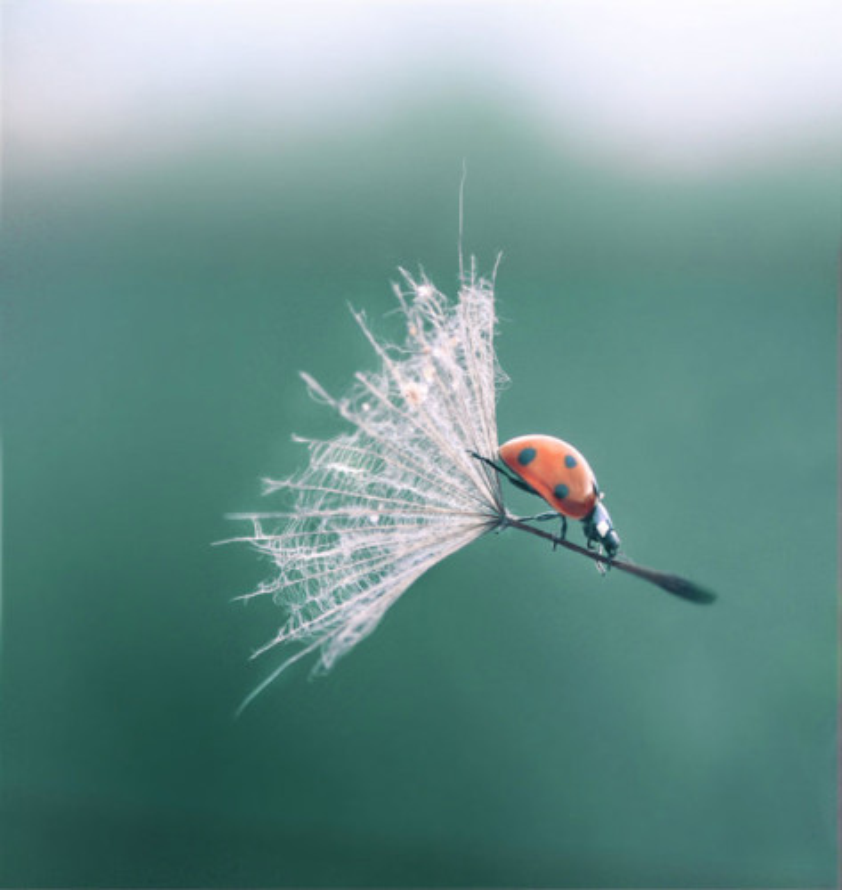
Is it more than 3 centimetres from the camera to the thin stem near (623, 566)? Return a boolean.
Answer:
True
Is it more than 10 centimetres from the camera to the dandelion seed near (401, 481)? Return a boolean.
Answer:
False
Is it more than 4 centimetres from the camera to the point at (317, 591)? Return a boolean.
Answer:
True
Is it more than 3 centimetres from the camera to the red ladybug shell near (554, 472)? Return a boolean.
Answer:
True
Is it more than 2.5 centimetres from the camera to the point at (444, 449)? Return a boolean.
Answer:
True
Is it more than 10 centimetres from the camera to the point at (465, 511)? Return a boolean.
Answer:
False
